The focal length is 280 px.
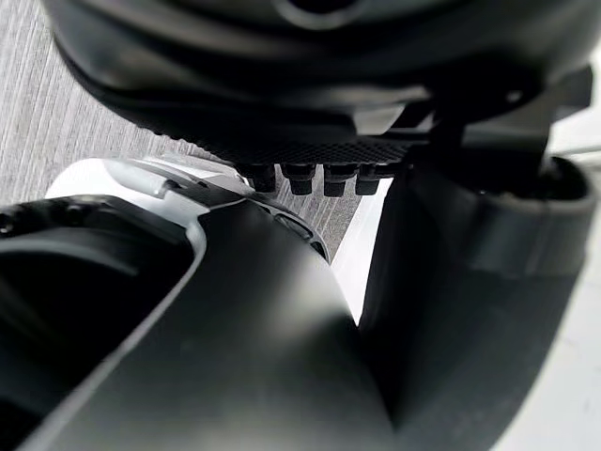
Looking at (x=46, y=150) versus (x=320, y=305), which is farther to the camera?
(x=46, y=150)

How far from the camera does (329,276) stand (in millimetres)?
104

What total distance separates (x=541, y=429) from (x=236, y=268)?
7.05 inches

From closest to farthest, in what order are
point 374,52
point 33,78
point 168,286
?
point 374,52 → point 168,286 → point 33,78

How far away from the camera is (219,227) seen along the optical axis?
8.4cm

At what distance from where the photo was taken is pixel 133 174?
0.126 m

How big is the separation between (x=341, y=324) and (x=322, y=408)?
24 mm

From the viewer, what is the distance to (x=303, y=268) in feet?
0.293

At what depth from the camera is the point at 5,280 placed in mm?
52

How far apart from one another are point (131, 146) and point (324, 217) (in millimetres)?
409

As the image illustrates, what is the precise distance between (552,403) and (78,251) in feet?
0.693

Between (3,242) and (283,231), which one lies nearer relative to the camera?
(3,242)

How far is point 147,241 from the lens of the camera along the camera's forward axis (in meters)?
0.077

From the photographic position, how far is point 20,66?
1.653 feet

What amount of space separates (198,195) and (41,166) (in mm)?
656

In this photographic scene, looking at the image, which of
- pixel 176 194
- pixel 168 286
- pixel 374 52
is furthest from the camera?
pixel 176 194

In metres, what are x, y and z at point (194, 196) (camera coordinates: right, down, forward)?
(-0.050, -0.019, 0.118)

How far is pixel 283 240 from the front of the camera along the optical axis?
10.5 cm

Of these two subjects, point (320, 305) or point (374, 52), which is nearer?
point (374, 52)

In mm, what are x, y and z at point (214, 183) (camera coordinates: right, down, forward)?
(-52, -30, 147)

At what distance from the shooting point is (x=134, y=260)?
0.227 ft

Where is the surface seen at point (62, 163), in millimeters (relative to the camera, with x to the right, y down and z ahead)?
(-495, -151, 547)

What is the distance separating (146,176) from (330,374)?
11.5cm
